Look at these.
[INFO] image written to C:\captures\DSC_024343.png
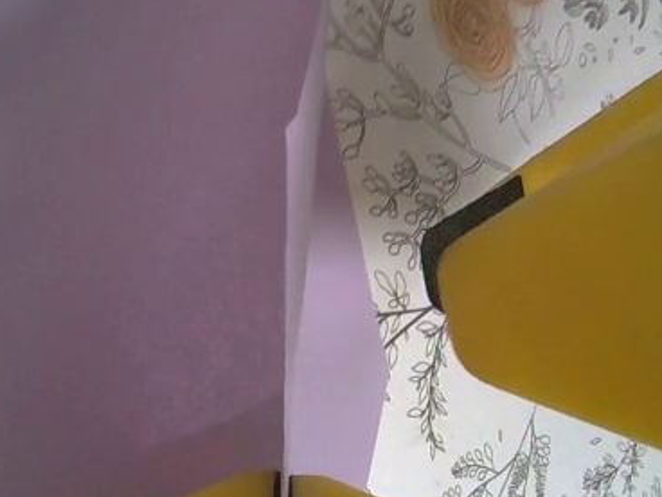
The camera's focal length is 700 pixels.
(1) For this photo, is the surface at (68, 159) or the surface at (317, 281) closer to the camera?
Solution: the surface at (68, 159)
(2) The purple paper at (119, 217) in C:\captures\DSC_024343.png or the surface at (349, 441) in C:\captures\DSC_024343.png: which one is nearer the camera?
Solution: the purple paper at (119, 217) in C:\captures\DSC_024343.png
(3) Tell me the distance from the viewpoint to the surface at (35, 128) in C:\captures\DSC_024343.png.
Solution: 0.124 metres
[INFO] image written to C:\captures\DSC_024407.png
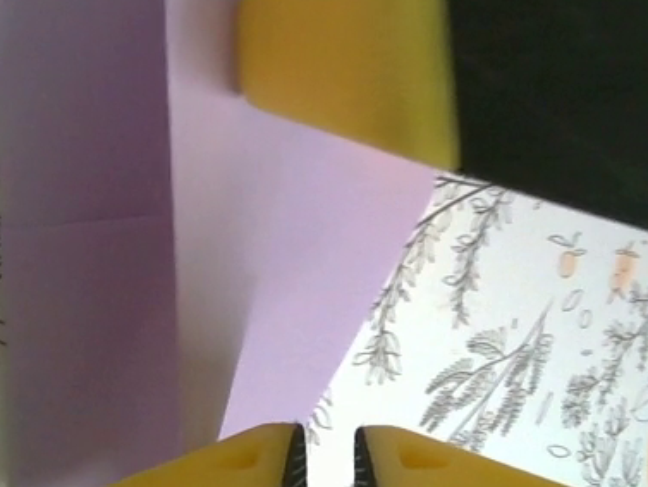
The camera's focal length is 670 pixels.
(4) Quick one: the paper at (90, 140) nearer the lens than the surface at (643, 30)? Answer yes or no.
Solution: no
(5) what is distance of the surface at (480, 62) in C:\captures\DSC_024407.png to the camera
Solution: 0.060 metres
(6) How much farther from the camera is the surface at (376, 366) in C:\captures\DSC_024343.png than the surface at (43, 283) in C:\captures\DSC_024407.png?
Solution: 0.066 metres
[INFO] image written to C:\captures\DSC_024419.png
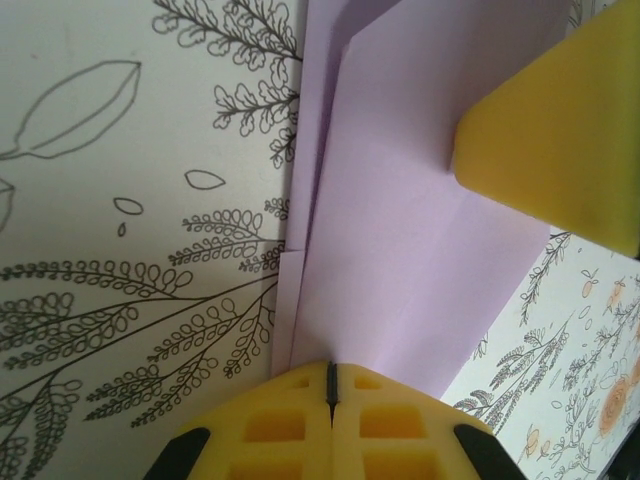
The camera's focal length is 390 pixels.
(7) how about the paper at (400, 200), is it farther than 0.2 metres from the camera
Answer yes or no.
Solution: no
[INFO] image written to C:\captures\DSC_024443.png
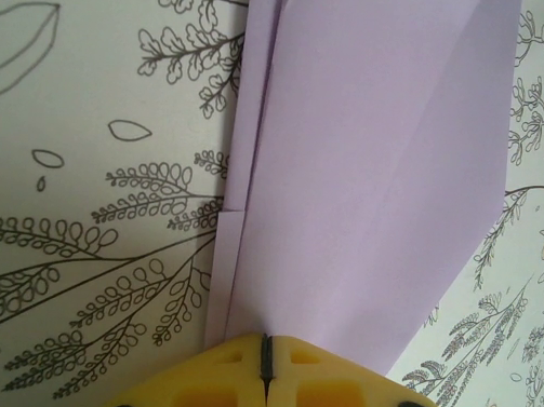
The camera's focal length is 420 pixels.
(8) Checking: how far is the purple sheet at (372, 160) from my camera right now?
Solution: 0.101 metres
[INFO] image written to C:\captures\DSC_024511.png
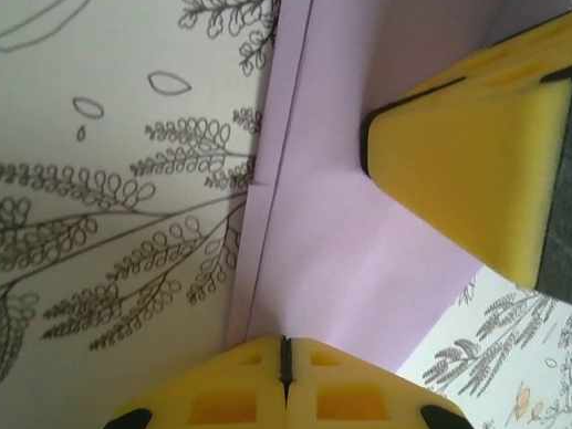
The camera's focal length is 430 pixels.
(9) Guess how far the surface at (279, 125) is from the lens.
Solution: 0.082 metres
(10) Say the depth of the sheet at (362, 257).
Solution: 0.104 metres
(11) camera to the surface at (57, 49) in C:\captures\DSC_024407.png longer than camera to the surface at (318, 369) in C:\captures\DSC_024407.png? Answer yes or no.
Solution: no
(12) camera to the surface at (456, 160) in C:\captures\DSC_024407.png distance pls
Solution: 0.062 metres
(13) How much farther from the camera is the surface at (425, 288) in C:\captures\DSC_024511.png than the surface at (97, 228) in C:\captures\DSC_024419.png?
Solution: 0.062 metres
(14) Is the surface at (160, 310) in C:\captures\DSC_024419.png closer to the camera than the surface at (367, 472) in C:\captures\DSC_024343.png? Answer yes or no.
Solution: yes
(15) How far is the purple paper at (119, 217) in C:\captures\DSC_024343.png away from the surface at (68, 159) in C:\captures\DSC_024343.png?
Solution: 0.014 metres
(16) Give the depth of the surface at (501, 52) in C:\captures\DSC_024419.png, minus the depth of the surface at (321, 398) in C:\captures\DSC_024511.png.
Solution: 0.026 metres
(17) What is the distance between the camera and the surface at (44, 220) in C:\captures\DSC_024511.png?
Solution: 0.064 metres
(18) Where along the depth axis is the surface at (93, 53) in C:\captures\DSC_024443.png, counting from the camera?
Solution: 0.063 metres
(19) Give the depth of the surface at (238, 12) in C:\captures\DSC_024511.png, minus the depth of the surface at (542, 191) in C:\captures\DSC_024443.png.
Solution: -0.096 metres
